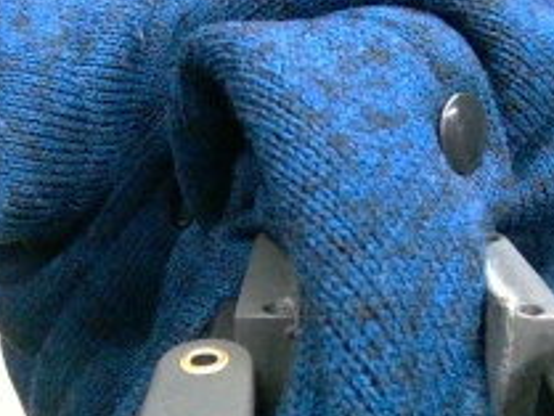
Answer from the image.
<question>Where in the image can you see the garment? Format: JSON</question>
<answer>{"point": [361, 221]}</answer>
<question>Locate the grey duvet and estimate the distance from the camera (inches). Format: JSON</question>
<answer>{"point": null, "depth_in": null}</answer>
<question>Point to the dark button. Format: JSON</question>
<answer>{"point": [462, 131]}</answer>
